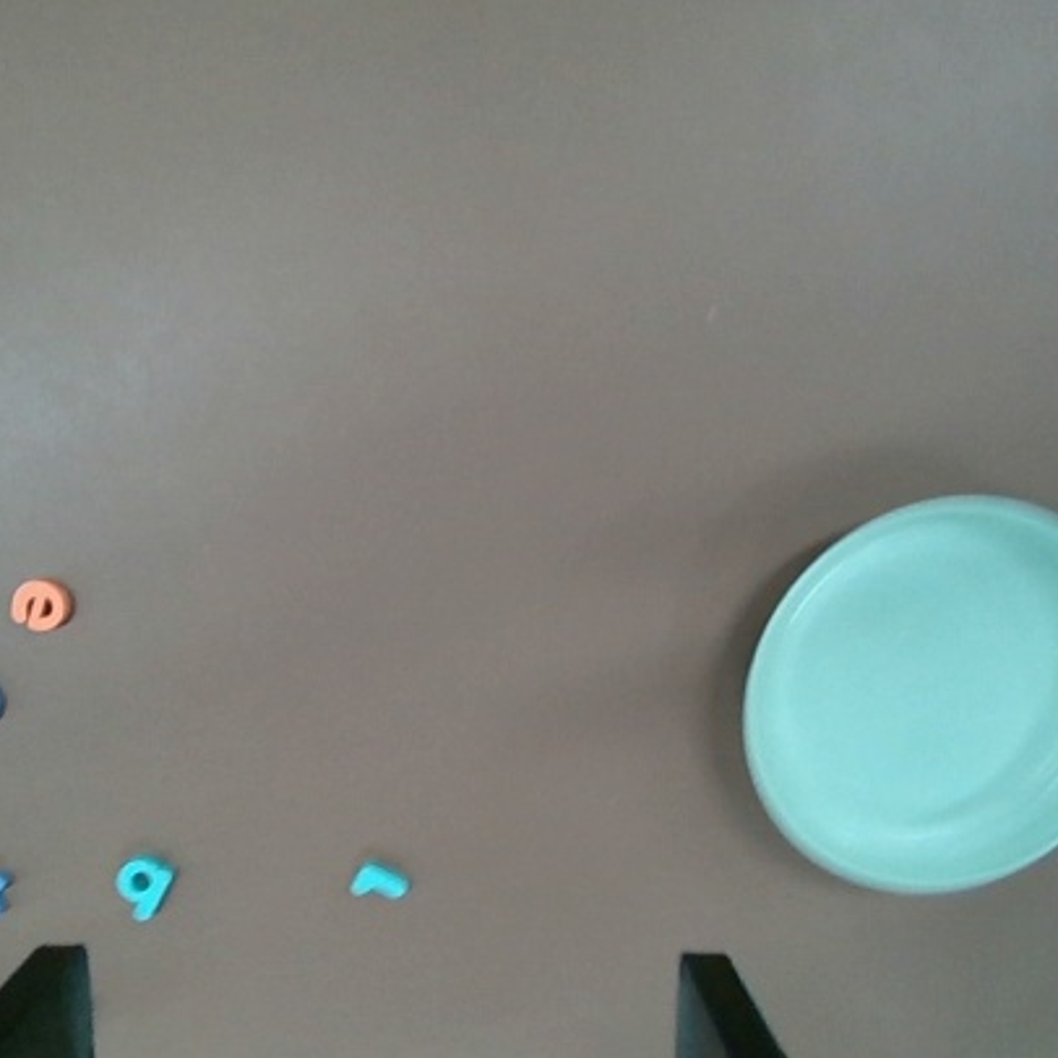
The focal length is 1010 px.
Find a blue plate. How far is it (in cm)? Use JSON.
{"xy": [949, 689], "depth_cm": 51.0}
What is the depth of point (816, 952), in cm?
54.5
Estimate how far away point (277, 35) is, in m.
0.447
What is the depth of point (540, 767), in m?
0.521
